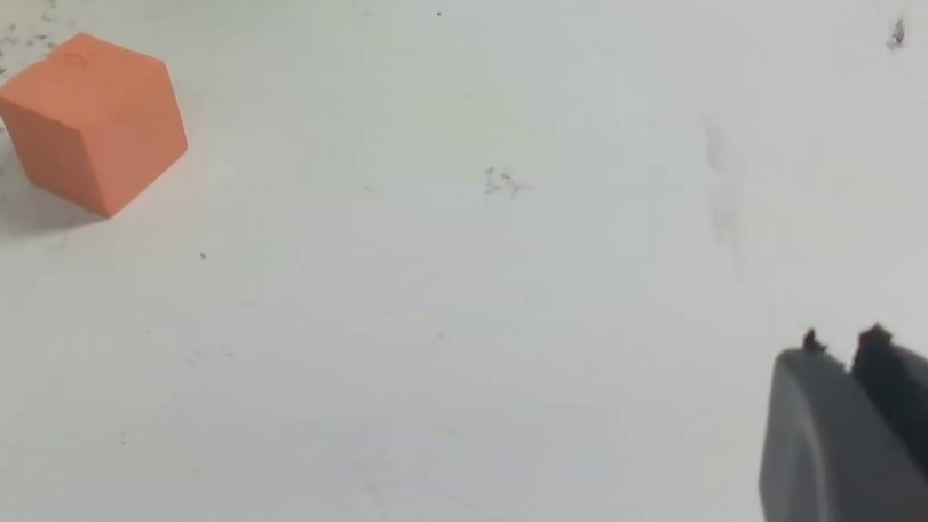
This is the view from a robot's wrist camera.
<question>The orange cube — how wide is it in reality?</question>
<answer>Roughly 0.054 metres.</answer>
